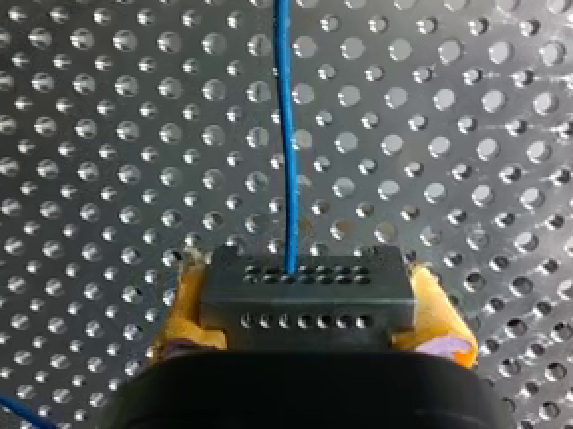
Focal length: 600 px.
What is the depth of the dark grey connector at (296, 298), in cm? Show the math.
Physical span ≈ 4.0 cm
Opposite edges: (199, 298), (412, 298)
Apparent span = 412 - 199 = 213 px
Depth = focal length · physical span / apparent span = 600 · 4.0 / 213 = 11.3 cm
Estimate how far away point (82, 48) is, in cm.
26.8
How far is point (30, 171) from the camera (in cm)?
28.5
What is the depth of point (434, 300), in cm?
12.1
